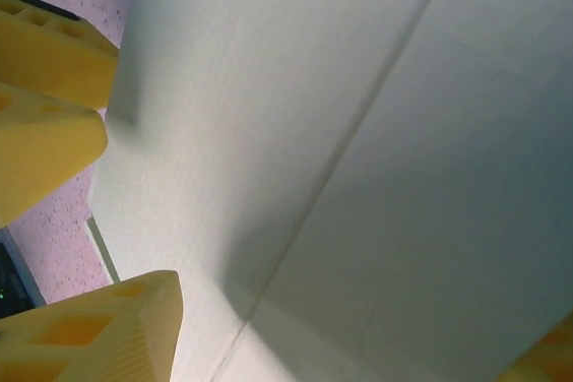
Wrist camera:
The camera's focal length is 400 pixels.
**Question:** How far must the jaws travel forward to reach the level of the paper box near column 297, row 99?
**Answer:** Around 6 mm forward.

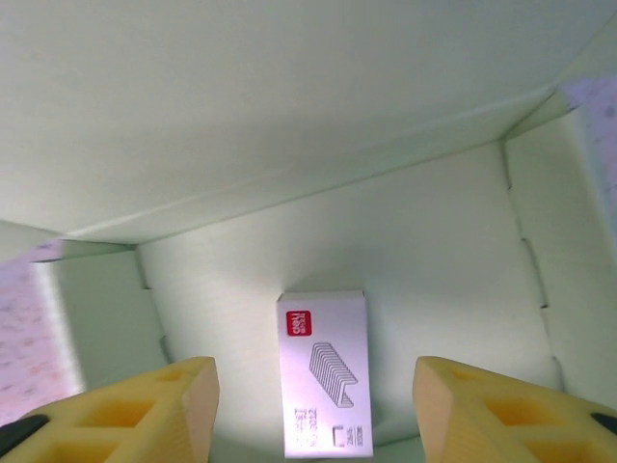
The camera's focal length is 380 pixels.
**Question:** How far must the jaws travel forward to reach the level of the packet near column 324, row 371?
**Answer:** Around 25 mm forward.

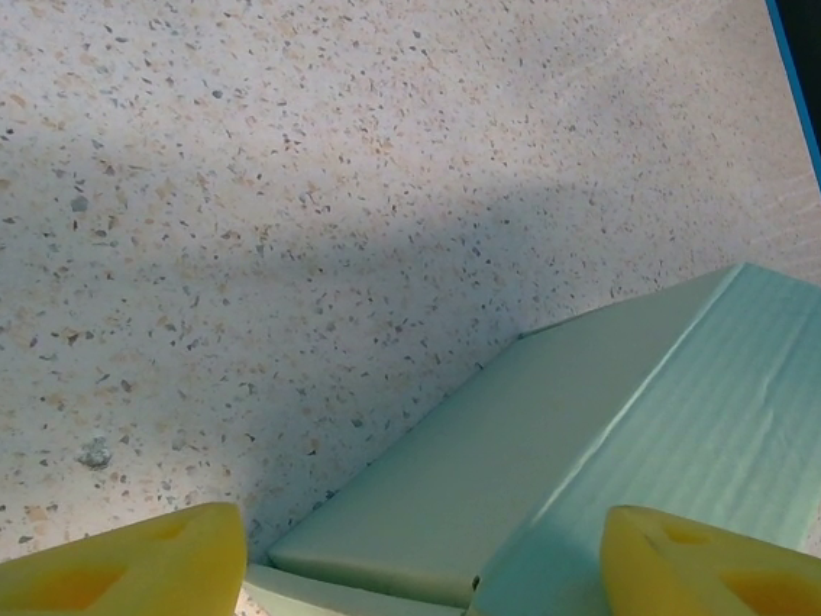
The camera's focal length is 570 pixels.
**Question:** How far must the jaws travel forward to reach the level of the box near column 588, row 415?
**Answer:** Around 46 mm forward.

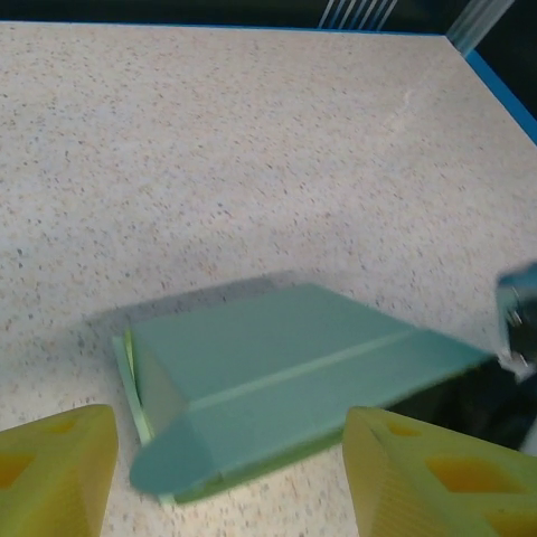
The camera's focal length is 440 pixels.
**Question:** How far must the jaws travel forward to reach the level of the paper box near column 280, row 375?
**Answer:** Around 96 mm forward.

